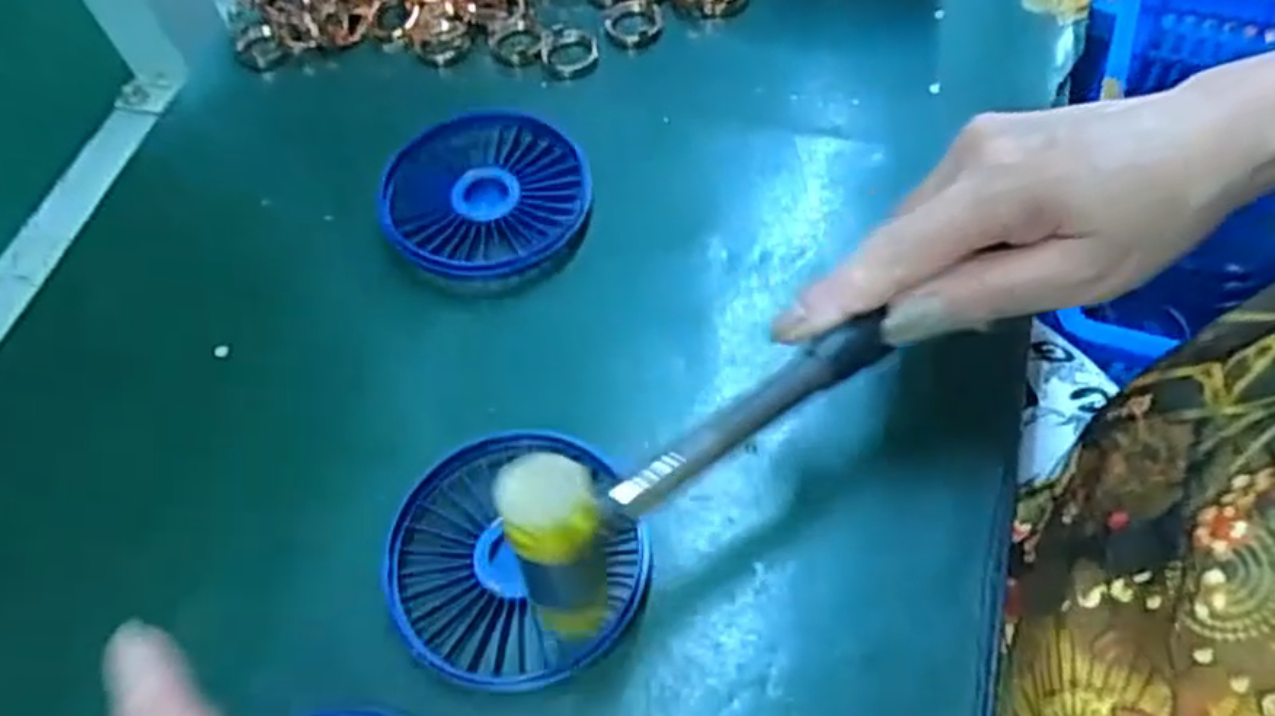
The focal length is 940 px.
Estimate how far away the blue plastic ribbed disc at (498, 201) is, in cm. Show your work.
Edges: (378, 201), (592, 201)
Physical size ≈ 9.2 cm
Apparent size = 592 - 378 = 214 px
Distance = focal length × physical size / apparent size = 940 × 9.2 / 214 = 40.4 cm
